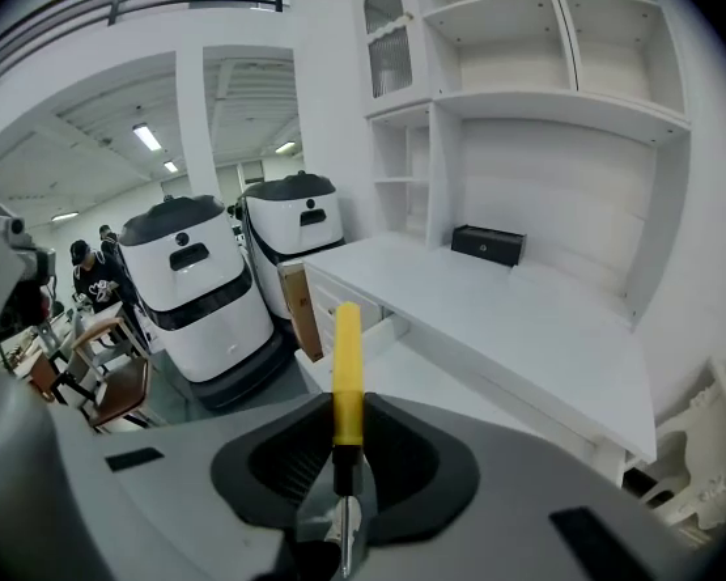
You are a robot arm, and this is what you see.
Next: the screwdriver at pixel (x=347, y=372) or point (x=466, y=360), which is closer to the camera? The screwdriver at pixel (x=347, y=372).
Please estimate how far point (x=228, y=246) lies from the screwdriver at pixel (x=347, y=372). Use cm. Approximately 91.4cm.
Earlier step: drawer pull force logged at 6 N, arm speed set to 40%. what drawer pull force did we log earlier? 6 N
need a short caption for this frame A wrist camera view of a gripper in front of a white desk, with two white and black machines nearby.
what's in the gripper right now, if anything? It's holding a screwdriver with a yellow handle.
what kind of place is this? It's an indoor workspace with white walls, ceiling lights and a white desk with shelves.
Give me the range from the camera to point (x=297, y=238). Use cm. Approximately 99.7cm.
